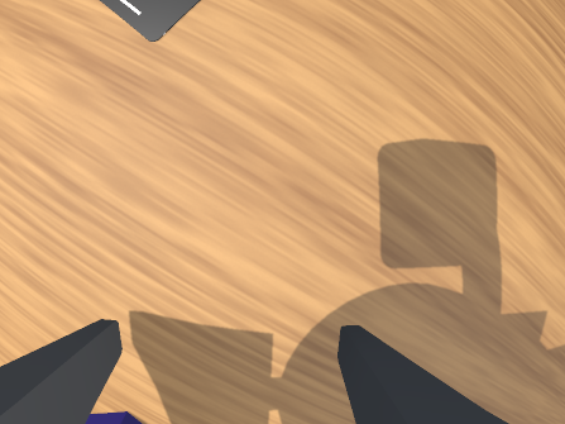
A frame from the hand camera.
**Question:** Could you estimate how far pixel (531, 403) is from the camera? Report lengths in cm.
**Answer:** About 13.8 cm from the camera.

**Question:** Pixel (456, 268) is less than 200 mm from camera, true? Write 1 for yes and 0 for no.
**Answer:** 1

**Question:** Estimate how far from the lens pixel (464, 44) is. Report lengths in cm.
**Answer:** 11.5 cm.

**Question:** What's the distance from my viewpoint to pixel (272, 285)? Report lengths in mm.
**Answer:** Depth: 119 mm.

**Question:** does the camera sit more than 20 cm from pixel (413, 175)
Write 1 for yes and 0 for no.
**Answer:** 0

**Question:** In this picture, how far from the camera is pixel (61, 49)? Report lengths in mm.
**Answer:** 104 mm, roughly.

